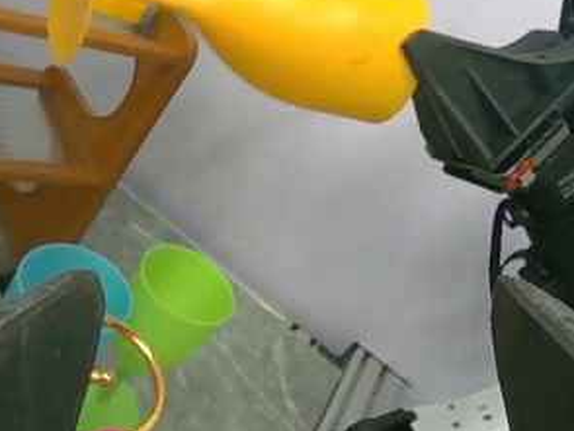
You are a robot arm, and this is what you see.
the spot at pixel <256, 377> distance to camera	33.0 inches
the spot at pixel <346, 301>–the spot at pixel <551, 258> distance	20.3 inches
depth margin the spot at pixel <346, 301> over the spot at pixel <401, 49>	23.7 inches
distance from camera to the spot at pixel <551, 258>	18.2 inches
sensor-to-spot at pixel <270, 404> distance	32.2 inches
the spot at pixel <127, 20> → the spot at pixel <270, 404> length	17.0 inches
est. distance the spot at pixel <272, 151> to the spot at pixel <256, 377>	10.5 inches
